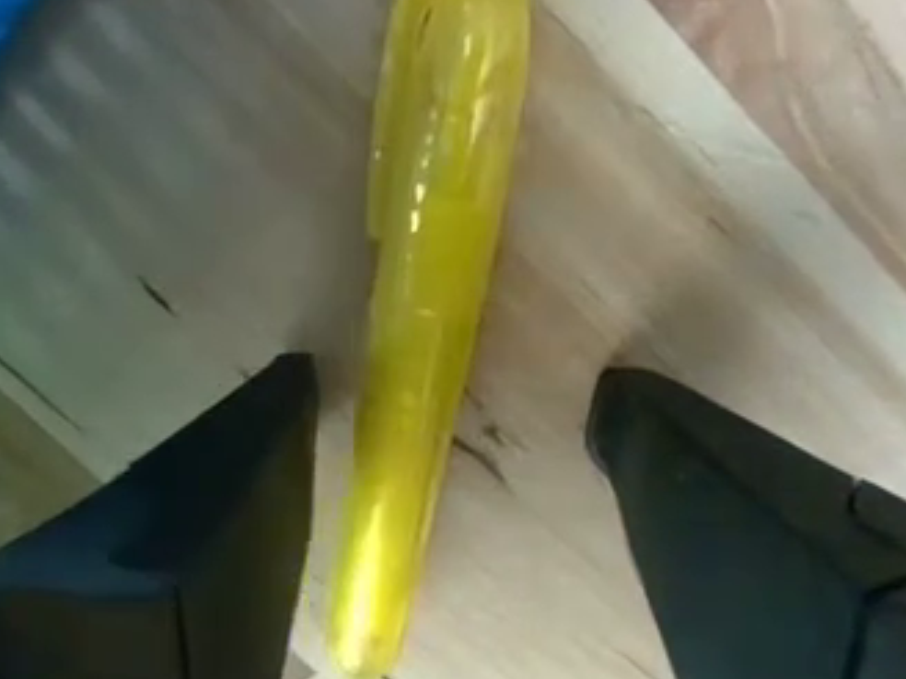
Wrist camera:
Give the straight-line distance between the yellow marker @ 426,299 and the tool tip. Measure in millimetres.
Roughly 19 mm.
